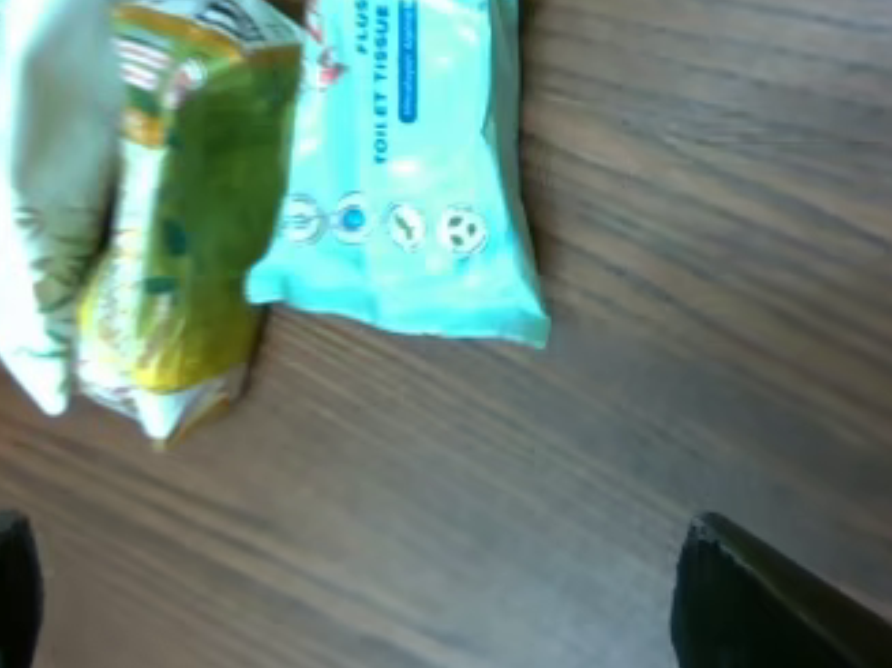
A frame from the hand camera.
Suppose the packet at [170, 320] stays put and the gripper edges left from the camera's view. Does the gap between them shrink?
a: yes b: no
a
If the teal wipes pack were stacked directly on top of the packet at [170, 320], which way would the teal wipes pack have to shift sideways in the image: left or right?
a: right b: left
b
